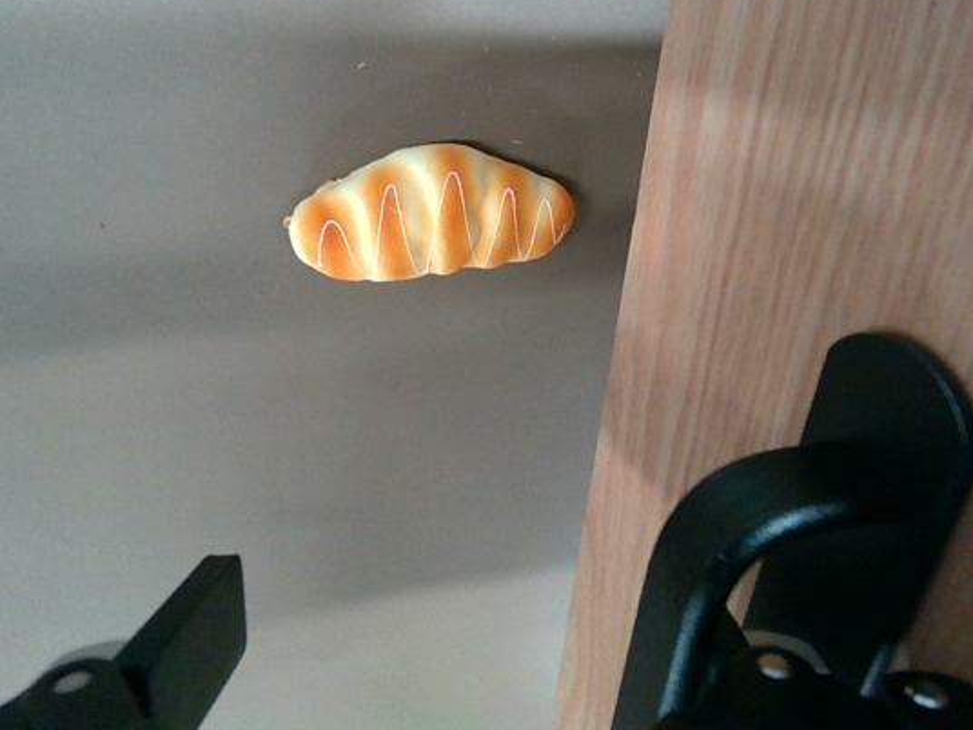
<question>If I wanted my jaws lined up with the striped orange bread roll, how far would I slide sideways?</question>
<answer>1.3 centimeters to the left</answer>
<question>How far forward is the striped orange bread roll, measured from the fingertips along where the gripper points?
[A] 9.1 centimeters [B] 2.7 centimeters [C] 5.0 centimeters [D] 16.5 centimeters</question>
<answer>D</answer>
